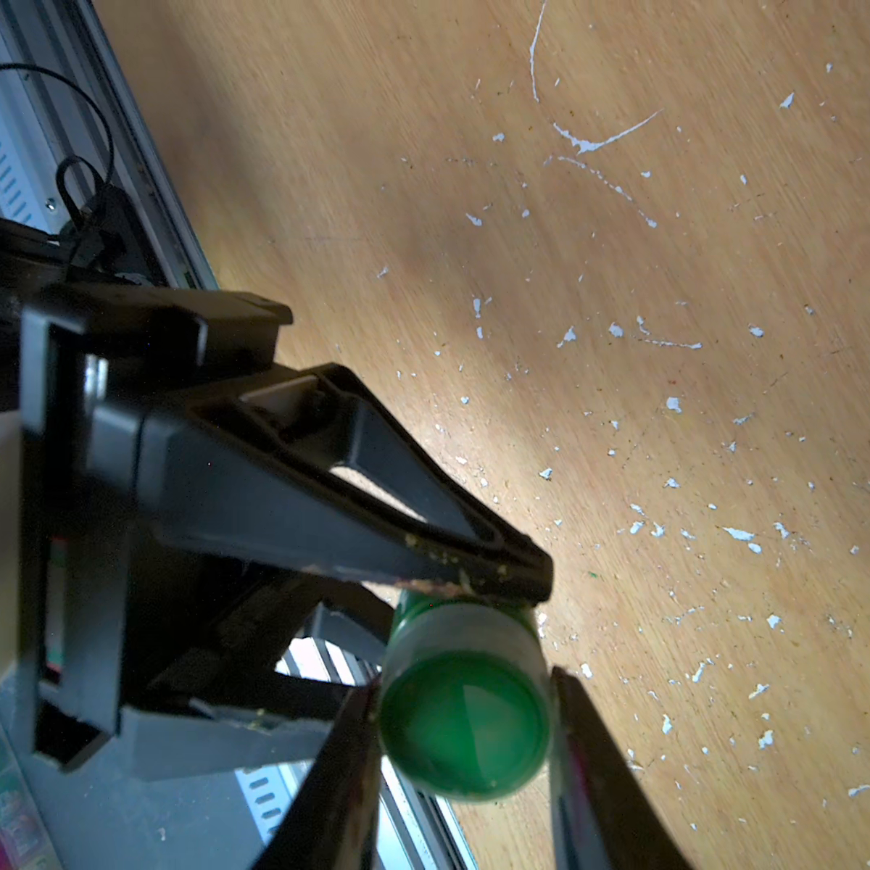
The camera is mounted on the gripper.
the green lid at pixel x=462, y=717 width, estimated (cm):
2.9
